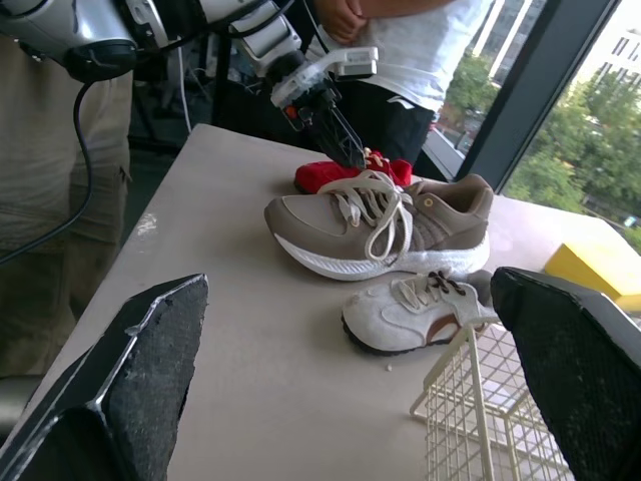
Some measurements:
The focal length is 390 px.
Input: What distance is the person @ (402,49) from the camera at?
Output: approximately 85.9 centimetres
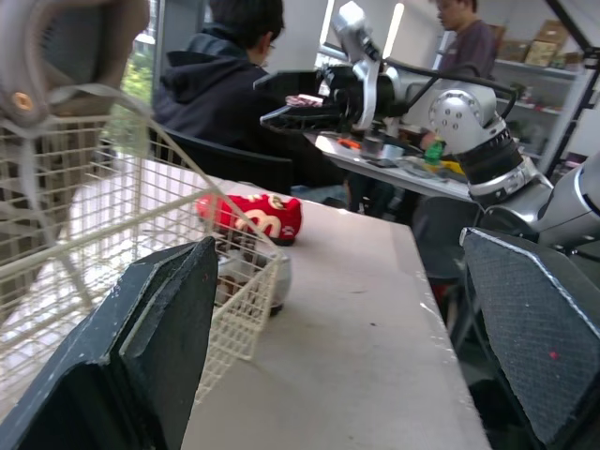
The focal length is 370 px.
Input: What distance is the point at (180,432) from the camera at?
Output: approximately 7.1 centimetres
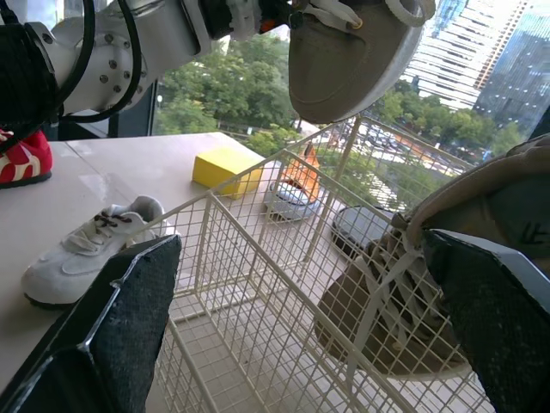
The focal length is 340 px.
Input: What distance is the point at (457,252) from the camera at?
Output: approximately 8.5 centimetres
